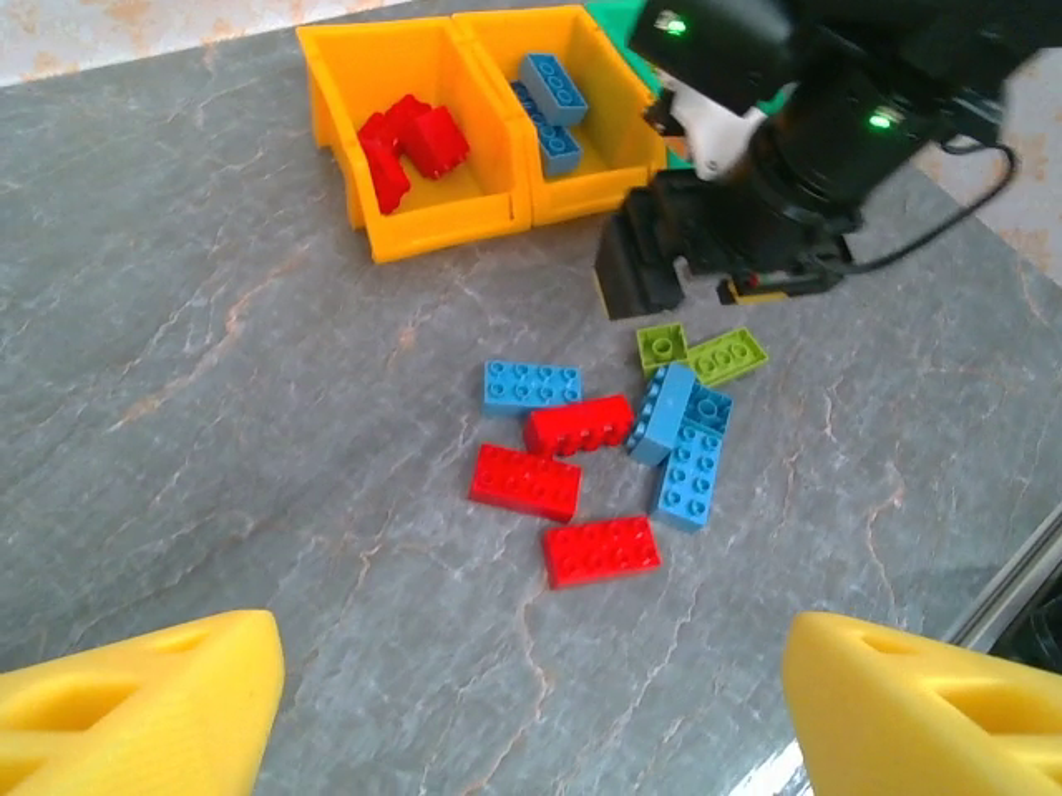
the small red lego located at 569,430 end-to-end length: 3 in
true distance the blue brick located at 555,92 to the small red lego located at 569,430: 12 in
length of the blue brick located at 555,92: 3 in
